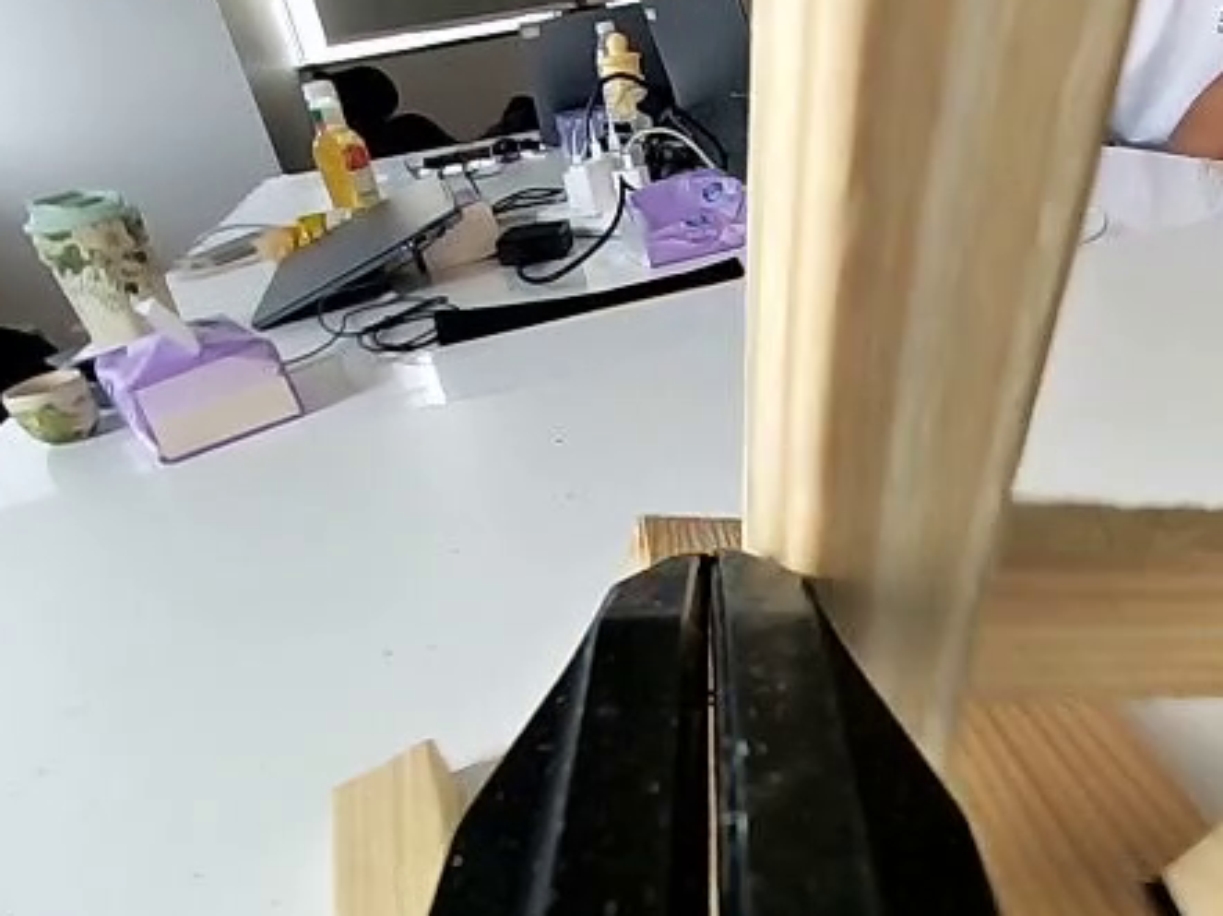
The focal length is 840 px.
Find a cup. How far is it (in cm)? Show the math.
Pixel: (53, 405)
Opposite edges: (41, 378), (63, 444)
Span in the image = √((63 − 41)² + (444 − 378)²) = 70 px
Actual span ≈ 5.0 cm
Distance from the camera = focal length × actual span ÷ span in the image = 840 × 5.0 ÷ 70 = 60.0 cm
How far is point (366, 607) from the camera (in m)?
0.39
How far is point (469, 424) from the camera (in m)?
0.56
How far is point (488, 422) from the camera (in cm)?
55.5
